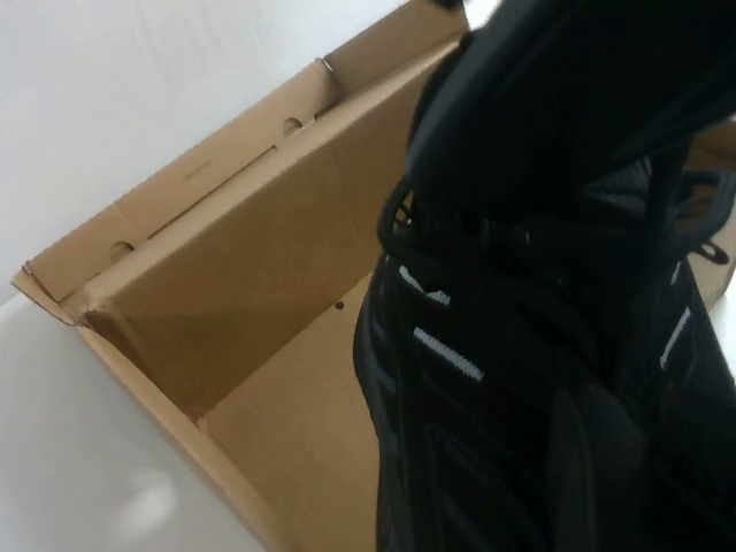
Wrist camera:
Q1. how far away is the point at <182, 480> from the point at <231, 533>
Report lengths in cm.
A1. 5.5 cm

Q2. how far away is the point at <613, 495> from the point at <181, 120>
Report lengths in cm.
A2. 60.2 cm

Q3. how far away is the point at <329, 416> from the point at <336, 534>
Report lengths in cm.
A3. 7.8 cm

